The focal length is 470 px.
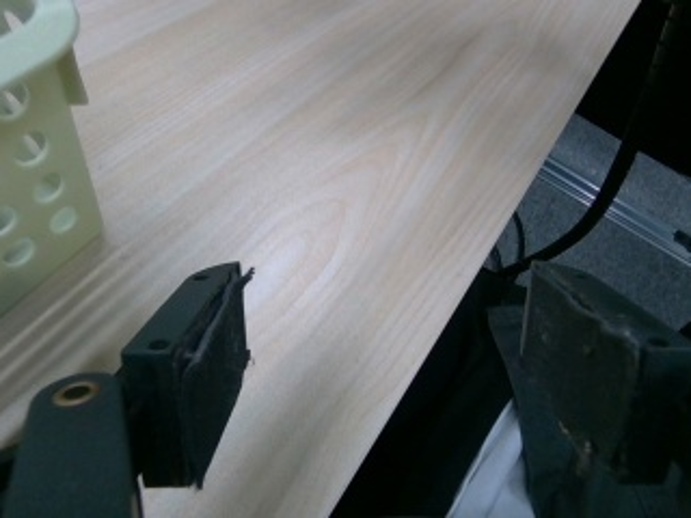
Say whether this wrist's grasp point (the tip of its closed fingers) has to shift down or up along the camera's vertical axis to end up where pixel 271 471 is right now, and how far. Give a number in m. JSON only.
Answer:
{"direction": "down", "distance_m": 0.055}

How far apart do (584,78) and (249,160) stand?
215 millimetres

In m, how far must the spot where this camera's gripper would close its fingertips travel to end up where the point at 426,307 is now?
0.068

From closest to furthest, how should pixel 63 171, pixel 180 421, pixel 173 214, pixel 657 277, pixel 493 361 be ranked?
pixel 180 421 < pixel 63 171 < pixel 173 214 < pixel 493 361 < pixel 657 277

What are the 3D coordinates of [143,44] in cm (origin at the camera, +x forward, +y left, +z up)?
(22.1, 9.5, 10.1)

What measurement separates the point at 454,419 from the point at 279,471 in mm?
128

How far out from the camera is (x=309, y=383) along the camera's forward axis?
0.503 ft

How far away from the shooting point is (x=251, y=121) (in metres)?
0.209

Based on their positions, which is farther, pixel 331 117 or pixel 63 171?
pixel 331 117

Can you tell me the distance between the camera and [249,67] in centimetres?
22.8

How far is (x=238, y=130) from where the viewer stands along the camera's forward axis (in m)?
0.205

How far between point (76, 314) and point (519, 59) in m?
0.269

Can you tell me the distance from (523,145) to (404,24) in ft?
0.345

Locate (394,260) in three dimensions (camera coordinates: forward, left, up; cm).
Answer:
(18.6, -1.9, 0.0)

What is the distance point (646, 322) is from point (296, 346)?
0.360 feet

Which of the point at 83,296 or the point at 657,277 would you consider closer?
the point at 83,296

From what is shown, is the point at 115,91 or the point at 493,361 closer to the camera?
the point at 115,91

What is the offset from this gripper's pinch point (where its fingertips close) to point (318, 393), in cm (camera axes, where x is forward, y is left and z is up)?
(3.9, 1.9, -3.6)

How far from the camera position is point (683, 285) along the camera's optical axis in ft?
3.694

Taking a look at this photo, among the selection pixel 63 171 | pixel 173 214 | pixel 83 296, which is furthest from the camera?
pixel 173 214

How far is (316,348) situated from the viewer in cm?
16.0

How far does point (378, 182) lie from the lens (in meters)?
0.206

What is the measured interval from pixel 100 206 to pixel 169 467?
0.435 feet

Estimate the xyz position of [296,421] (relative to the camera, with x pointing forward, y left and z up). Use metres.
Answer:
(0.146, 0.015, -0.051)

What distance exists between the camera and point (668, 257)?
1.166 m

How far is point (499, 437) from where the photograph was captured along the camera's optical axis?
0.791 ft

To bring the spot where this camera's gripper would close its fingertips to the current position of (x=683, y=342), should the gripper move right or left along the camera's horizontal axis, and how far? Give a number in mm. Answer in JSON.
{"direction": "right", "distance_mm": 38}
